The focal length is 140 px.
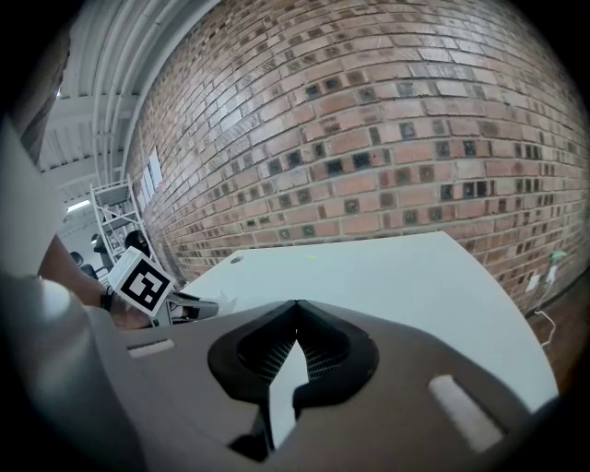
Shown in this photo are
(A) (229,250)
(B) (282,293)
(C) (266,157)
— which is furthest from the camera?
(A) (229,250)

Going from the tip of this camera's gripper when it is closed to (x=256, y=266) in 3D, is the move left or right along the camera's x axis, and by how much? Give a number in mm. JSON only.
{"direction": "left", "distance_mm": 123}

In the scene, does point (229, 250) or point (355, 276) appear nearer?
point (355, 276)

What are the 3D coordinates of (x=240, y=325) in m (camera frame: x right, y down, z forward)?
(-0.032, 0.052, 0.066)

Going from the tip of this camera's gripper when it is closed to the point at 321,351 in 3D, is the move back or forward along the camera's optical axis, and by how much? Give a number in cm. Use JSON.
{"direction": "back", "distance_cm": 3.3}

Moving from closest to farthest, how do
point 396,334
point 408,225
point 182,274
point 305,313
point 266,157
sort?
1. point 396,334
2. point 305,313
3. point 408,225
4. point 266,157
5. point 182,274

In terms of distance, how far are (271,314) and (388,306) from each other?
0.642 ft

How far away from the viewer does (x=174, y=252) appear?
3.595ft

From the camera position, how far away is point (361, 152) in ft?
1.069

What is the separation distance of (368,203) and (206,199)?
71.1 centimetres

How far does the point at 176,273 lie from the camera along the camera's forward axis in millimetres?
1335

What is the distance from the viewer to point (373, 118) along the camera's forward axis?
10.91 inches

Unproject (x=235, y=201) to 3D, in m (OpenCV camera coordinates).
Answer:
(-0.259, -0.133, 0.552)

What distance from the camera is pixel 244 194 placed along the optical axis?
1.709 feet

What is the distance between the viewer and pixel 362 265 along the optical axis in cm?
29.3

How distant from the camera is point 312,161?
0.385 metres

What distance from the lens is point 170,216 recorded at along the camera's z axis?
0.880 meters

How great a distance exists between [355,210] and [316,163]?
0.180 meters

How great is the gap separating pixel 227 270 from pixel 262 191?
0.312 m

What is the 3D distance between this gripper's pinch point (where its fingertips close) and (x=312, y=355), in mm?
48

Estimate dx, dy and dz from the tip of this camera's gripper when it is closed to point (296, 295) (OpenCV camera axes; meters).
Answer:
(0.006, 0.074, 0.161)

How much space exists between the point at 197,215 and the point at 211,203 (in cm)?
17.8

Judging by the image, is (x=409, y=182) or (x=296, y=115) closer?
(x=409, y=182)

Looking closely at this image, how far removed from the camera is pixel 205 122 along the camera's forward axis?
46.2 centimetres

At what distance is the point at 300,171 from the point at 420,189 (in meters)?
0.352

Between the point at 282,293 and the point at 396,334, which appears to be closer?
the point at 396,334

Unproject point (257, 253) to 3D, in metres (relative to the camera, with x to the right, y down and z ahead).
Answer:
(-0.155, 0.084, 0.534)
